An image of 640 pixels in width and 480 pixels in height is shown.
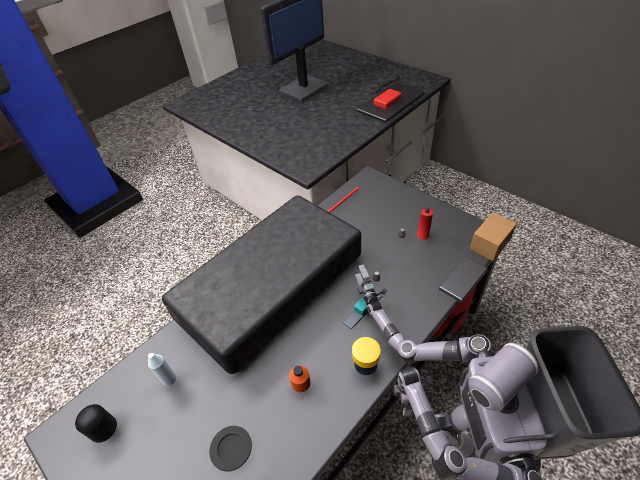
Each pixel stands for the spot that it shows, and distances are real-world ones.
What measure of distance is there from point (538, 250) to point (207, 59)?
4.494m

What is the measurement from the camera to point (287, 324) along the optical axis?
2.136m

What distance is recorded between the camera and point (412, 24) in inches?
142.51

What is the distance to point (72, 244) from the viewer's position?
386.6cm

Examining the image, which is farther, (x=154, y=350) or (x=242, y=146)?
(x=242, y=146)

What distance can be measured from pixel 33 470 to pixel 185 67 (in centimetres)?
521.6

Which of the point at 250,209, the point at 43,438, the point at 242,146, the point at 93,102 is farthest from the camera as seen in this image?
the point at 93,102

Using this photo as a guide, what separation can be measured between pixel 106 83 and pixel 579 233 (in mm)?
5589

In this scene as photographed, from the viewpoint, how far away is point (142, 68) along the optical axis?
5548 mm

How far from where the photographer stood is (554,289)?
3.182 metres

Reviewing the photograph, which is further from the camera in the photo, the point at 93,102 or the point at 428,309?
the point at 93,102

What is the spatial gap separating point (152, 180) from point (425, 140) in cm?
286.5

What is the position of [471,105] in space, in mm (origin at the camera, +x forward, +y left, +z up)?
(3686, -1345, 1194)

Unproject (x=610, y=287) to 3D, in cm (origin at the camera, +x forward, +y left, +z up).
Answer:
(316.1, -221.1, -36.2)

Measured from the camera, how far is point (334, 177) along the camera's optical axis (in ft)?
10.342

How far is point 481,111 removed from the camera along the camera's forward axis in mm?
3654

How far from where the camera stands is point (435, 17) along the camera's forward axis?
3443 mm

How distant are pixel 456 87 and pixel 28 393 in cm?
412.3

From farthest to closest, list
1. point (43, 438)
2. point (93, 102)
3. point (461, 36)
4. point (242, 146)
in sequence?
point (93, 102)
point (461, 36)
point (242, 146)
point (43, 438)

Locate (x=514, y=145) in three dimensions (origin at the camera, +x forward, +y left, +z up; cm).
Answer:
(362.8, -169.9, 82.6)

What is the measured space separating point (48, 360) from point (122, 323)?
1.796 ft

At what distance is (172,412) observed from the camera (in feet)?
6.192

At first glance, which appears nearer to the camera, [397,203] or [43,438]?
[43,438]
